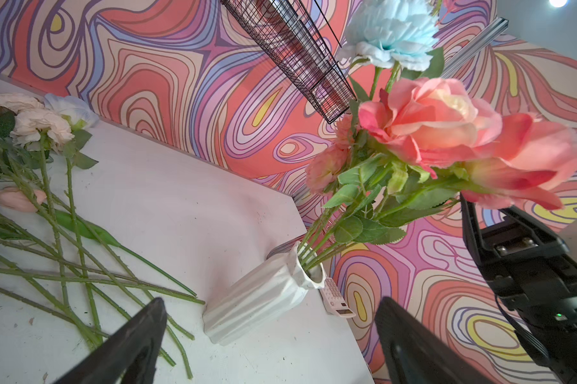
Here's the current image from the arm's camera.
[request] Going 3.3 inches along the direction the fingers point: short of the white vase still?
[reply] yes
